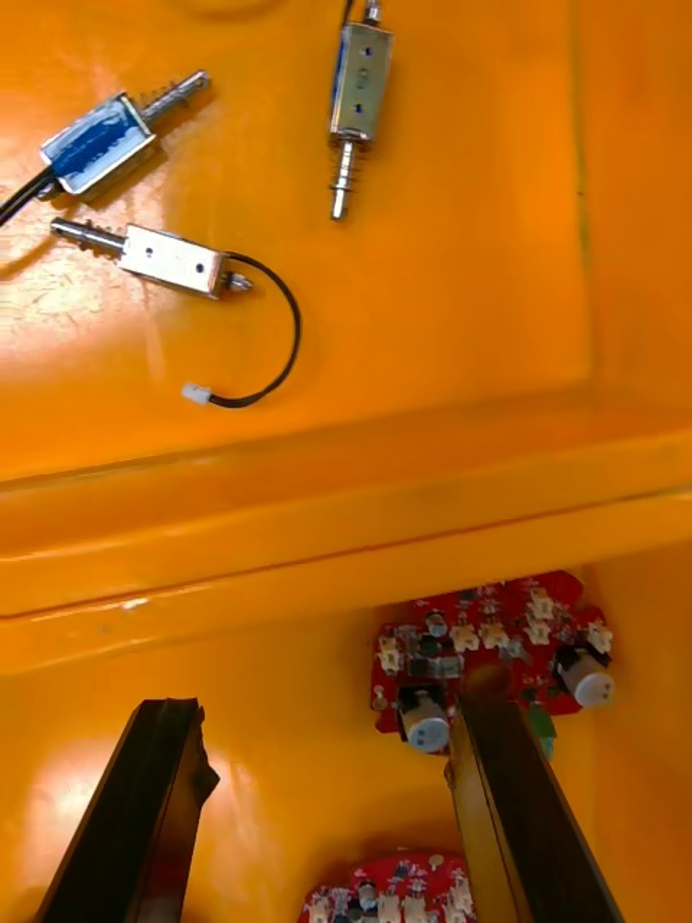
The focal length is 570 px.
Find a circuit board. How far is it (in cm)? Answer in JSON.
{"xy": [518, 636], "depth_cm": 20.8}
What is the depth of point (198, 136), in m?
0.17
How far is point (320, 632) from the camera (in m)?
0.21
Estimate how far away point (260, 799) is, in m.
0.22
